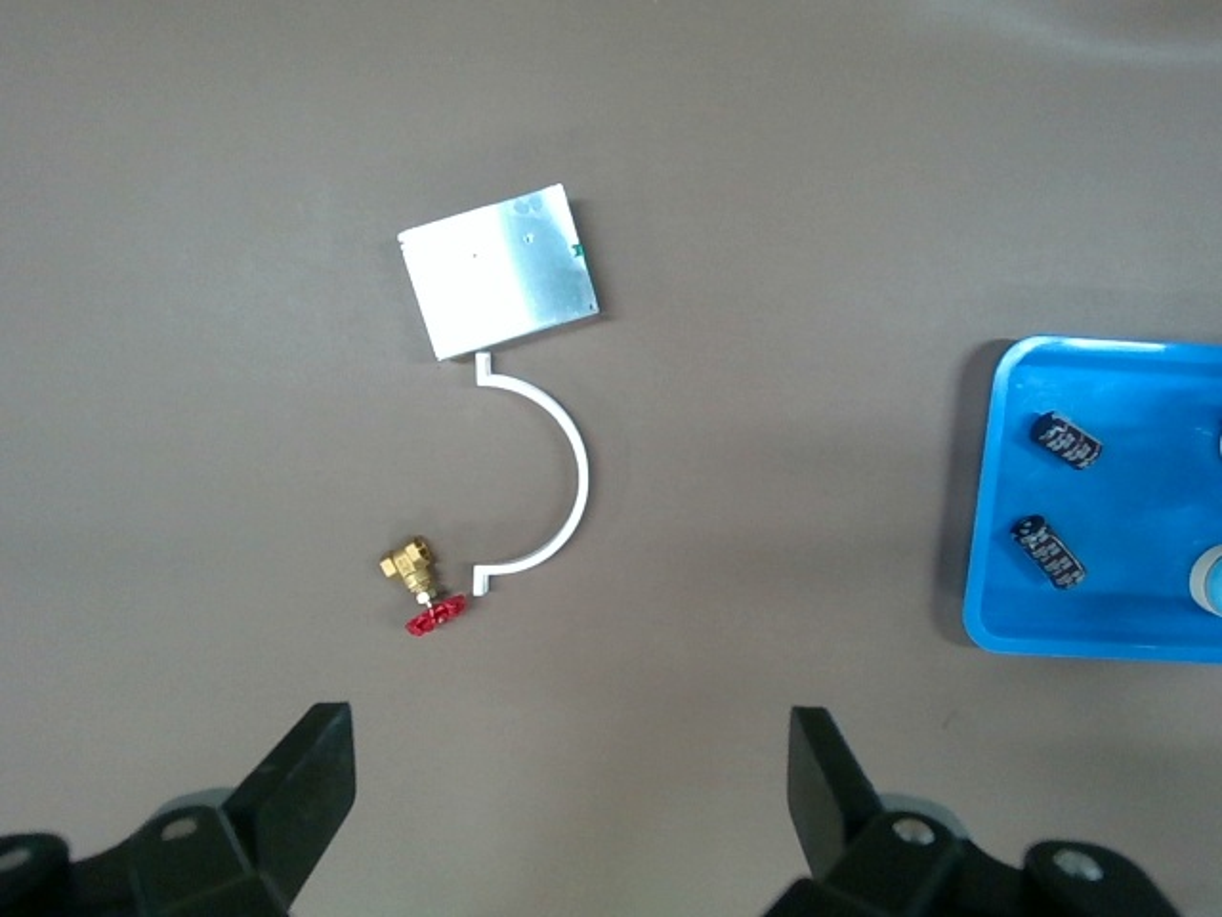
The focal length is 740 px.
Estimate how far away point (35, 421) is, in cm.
60.2
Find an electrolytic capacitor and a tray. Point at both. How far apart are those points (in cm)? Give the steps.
Electrolytic capacitor: pixel (1033, 533), depth ~ 60.5 cm
Tray: pixel (1138, 514), depth ~ 62.8 cm
Difference in the image plane ~ 10.5 cm
Depth difference = 62.8 - 60.5 = 2.3 cm
Total distance = sqrt(difference in the image plane**2 + depth difference**2) = sqrt(10.5**2 + 2.3**2) = 10.7 cm
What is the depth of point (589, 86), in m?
0.575
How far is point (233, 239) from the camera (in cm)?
58.6
